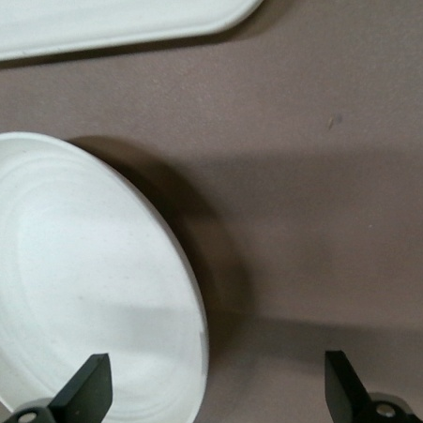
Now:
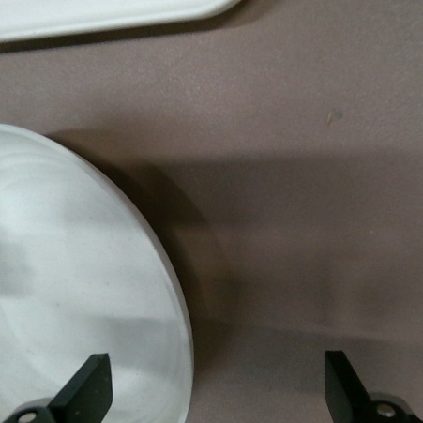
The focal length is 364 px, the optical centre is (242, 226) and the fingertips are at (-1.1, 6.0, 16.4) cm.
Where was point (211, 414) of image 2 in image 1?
[225, 397]
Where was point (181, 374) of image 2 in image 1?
[197, 361]
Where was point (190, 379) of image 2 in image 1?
[206, 365]
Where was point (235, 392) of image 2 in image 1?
[248, 376]
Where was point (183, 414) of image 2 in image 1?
[198, 398]
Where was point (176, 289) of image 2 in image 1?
[192, 281]
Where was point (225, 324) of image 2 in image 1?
[238, 313]
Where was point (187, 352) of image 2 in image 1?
[202, 340]
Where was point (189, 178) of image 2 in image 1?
[202, 178]
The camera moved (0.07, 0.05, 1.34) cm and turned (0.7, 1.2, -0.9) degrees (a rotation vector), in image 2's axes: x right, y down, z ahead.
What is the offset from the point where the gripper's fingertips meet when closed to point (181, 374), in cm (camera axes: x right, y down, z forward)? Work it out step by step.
In image 1: (197, 361)
Lens distortion: small
With the camera's turn undone = (197, 361) rotated by (-0.7, -1.2, 0.9) degrees = (187, 366)
Shift in y = 366 - 374 = -8 px, too small to triangulate
Depth by eye ≈ 18.2 cm
Right of the camera = (x - centre x) × depth / focal length = (181 - 242) × 18.2 / 364 = -3.1 cm
Down from the camera = (y - centre y) × depth / focal length = (374 - 226) × 18.2 / 364 = 7.4 cm
From the fingertips = (right, down, depth) - fingertips = (-3.1, 7.4, 18.2) - (-1.1, 6.0, 16.4) = (-2.0, 1.4, 1.8) cm
Between the fingers? no
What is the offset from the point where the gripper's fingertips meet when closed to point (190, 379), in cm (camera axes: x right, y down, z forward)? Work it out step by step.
In image 1: (206, 365)
Lens distortion: small
With the camera's turn undone = (206, 365) rotated by (-0.7, -1.2, 0.9) degrees = (196, 370)
Shift in y = 370 - 379 = -9 px, too small to triangulate
Depth by eye ≈ 15.7 cm
Right of the camera = (x - centre x) × depth / focal length = (190 - 242) × 15.7 / 364 = -2.2 cm
Down from the camera = (y - centre y) × depth / focal length = (379 - 226) × 15.7 / 364 = 6.6 cm
From the fingertips = (right, down, depth) - fingertips = (-2.2, 6.6, 15.7) - (-1.1, 6.0, 16.4) = (-1.1, 0.6, -0.7) cm
Between the fingers? yes
